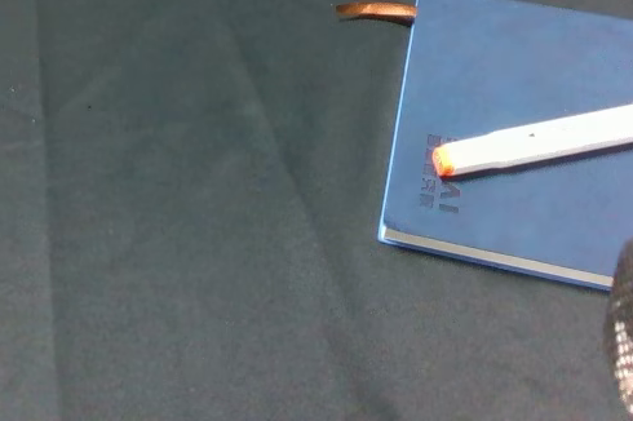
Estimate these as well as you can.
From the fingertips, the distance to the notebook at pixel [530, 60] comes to 12.7 inches.
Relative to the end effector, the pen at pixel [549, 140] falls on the right.
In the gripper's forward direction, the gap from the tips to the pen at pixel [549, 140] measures 9.2 inches.
